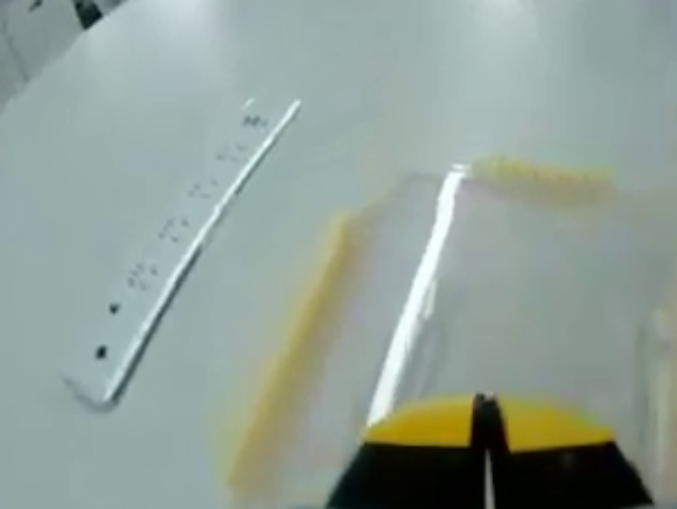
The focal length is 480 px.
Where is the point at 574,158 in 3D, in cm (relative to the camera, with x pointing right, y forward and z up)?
(16.2, 29.4, 6.5)

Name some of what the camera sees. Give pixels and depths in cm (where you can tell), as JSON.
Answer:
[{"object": "round white table", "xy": [428, 41], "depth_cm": 43.6}, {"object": "clear storage box", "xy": [529, 289]}, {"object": "yellow latch", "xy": [289, 361], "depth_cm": 25.5}, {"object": "white power strip", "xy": [181, 248], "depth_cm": 32.6}]

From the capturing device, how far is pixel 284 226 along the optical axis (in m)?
0.317

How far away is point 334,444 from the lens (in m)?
0.219

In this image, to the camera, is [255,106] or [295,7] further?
[295,7]

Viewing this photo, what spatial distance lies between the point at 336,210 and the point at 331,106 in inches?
4.86

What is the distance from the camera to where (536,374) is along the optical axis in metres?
0.213

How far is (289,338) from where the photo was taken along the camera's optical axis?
26.3 centimetres

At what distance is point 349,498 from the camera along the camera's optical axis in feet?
0.236

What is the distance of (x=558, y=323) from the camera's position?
0.742 ft

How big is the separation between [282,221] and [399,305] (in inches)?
4.16

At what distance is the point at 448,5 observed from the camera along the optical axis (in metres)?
0.487

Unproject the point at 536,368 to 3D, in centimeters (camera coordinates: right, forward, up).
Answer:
(9.4, 21.6, -5.9)

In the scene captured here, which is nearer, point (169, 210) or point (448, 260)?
point (448, 260)

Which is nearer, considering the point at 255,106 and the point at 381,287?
the point at 381,287

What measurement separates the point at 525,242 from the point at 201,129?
304mm

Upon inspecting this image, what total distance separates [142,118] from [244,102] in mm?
126

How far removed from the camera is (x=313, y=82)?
0.428 metres
